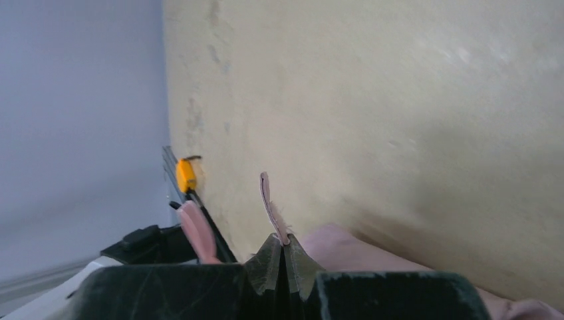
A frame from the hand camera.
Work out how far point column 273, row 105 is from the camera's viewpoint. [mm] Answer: Around 260 mm.
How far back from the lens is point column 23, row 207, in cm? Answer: About 60.1 cm.
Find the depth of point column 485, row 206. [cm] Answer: Point column 485, row 206 sits about 12.4 cm away.
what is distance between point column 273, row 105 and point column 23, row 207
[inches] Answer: Looks like 25.9 in.
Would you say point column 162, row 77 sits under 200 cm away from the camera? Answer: yep
